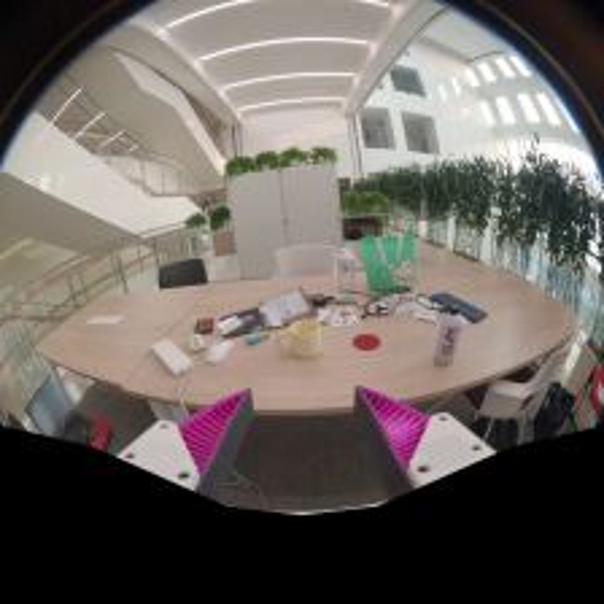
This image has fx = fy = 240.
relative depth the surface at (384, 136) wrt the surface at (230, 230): 2.47 m.
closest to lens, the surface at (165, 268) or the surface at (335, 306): The surface at (335, 306).
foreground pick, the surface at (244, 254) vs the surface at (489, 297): The surface at (489, 297).
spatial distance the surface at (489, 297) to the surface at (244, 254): 3.20 m.
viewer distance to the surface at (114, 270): 3.33 m.
